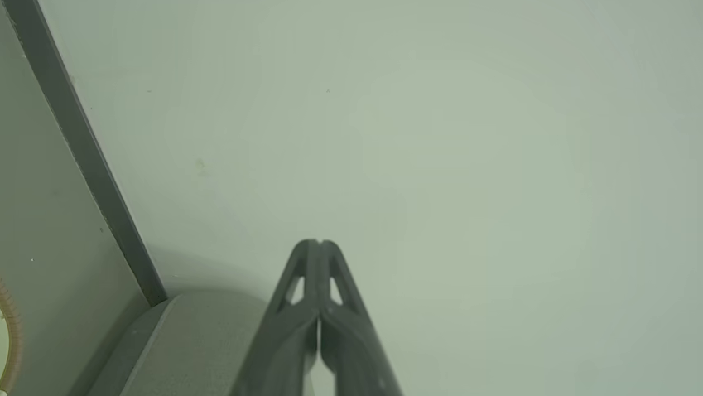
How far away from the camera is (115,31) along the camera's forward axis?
0.528 metres

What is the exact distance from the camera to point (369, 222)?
649 mm

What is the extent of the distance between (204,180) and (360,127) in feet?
0.851

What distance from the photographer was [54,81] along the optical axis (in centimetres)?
55.9

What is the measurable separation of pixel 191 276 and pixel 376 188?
1.273ft

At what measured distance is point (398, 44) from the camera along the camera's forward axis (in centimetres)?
53.7

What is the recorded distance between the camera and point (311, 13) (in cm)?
52.7

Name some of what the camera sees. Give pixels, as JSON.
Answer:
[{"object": "pale wall", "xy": [526, 130]}]

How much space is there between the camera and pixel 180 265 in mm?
718

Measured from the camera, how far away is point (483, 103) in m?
0.541

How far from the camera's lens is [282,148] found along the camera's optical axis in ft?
2.008

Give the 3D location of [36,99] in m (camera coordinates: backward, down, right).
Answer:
(-0.564, -0.150, -0.468)

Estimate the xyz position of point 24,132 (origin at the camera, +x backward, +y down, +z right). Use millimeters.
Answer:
(-539, -97, -469)

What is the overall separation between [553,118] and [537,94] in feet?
0.118

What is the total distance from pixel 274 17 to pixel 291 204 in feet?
0.888
